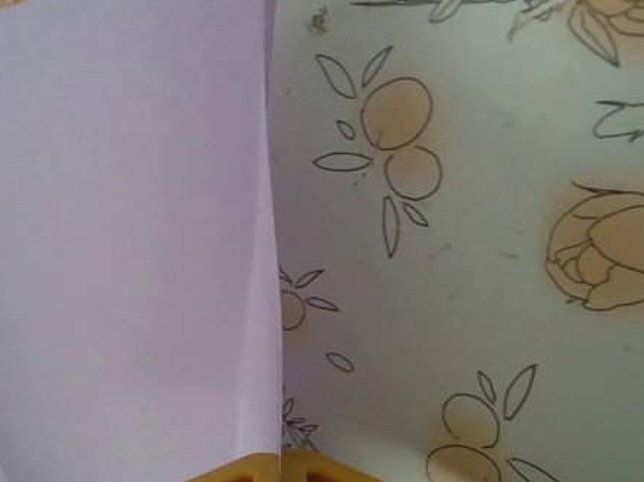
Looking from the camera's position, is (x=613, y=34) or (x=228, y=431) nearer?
(x=613, y=34)

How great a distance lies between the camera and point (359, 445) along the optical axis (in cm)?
10.8

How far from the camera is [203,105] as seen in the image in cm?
10.1

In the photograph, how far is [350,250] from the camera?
0.104 metres

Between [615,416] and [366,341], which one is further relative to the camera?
[366,341]

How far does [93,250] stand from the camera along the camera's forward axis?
0.347 feet

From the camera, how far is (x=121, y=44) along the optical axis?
0.098m

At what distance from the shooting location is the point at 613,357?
84mm

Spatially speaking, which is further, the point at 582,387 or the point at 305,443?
the point at 305,443

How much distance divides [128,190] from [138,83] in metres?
0.019

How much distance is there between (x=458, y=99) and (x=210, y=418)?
0.247 feet

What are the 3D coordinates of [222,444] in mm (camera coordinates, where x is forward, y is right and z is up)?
(115, -20, -42)

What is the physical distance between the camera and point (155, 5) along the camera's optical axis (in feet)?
0.317

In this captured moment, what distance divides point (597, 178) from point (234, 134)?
57mm

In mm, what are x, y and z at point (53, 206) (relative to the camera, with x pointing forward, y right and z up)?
(103, -49, 6)

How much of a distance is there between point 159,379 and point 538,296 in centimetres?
7.2

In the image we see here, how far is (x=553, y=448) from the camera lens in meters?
0.089

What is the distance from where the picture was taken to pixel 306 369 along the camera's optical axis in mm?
112

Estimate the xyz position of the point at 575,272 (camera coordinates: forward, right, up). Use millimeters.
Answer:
(85, 36, -5)

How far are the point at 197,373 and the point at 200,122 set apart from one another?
0.159ft

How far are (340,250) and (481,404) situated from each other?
0.035 m
